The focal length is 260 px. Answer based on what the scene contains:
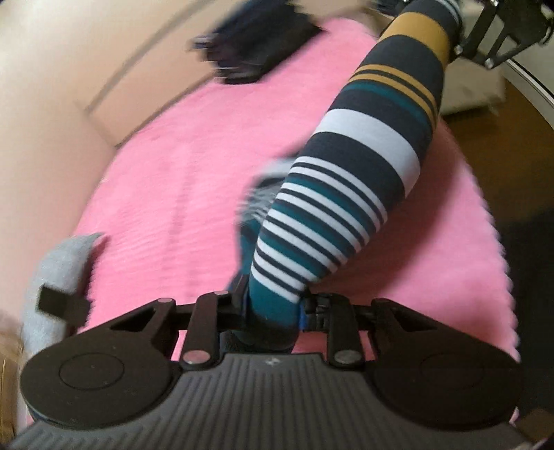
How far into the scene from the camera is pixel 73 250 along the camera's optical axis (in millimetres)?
524

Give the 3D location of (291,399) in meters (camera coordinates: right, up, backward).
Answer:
(0.003, -0.037, -0.049)

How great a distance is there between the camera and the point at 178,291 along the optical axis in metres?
0.309

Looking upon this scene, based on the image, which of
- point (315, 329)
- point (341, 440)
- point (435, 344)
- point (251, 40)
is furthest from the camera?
point (251, 40)

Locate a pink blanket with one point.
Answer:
(165, 180)

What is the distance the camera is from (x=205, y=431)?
3.8 cm

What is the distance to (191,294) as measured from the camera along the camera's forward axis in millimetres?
294

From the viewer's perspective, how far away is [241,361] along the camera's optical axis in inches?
2.44

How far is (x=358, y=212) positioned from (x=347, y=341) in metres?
0.086

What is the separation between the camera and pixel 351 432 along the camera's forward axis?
3.8 cm

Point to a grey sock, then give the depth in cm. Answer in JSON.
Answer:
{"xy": [59, 263], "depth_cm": 48.9}

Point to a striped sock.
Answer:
[350,193]

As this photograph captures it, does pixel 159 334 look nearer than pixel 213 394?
No

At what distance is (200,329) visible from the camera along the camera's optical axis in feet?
0.255

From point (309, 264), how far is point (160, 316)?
7.8 cm

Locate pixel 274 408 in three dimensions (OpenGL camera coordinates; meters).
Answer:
(-0.001, -0.038, -0.046)

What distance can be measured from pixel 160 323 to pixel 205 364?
1.08 inches

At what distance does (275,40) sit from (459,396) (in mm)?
865

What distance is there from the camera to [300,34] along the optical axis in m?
0.638

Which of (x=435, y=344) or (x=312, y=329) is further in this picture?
(x=312, y=329)
